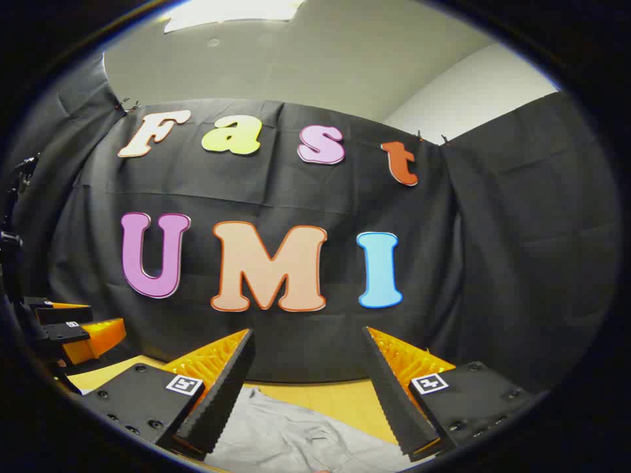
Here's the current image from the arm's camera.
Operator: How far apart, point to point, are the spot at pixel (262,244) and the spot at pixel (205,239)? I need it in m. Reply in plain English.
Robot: The spot at pixel (205,239) lies at a distance from the spot at pixel (262,244) of about 0.191 m.
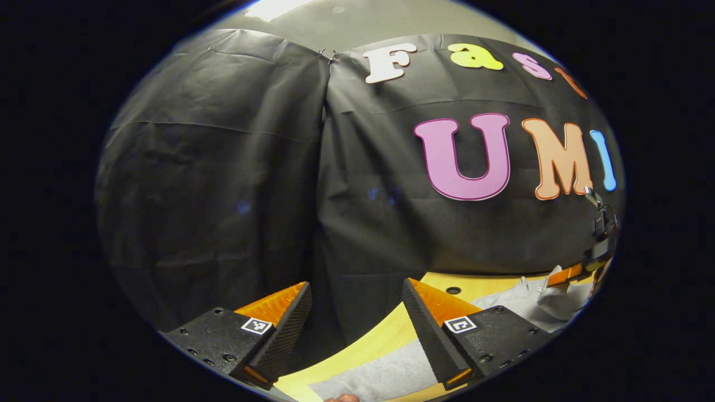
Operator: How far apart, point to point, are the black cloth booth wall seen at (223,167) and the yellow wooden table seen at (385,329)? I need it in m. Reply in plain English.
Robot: The yellow wooden table seen at (385,329) lies at a distance from the black cloth booth wall seen at (223,167) of about 0.647 m.
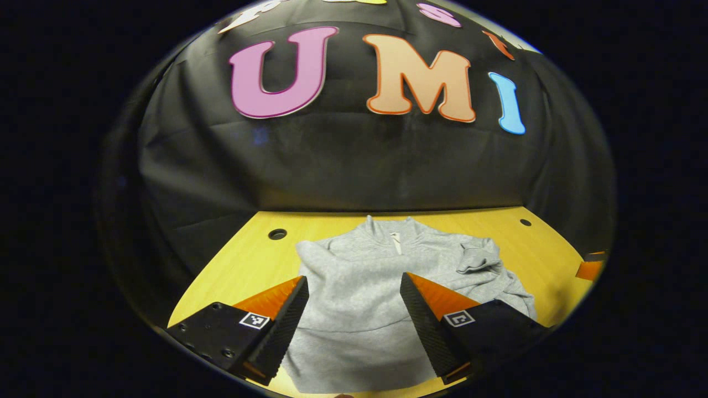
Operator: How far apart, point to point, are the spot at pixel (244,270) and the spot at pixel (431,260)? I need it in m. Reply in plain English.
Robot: The spot at pixel (431,260) lies at a distance from the spot at pixel (244,270) of about 0.391 m.
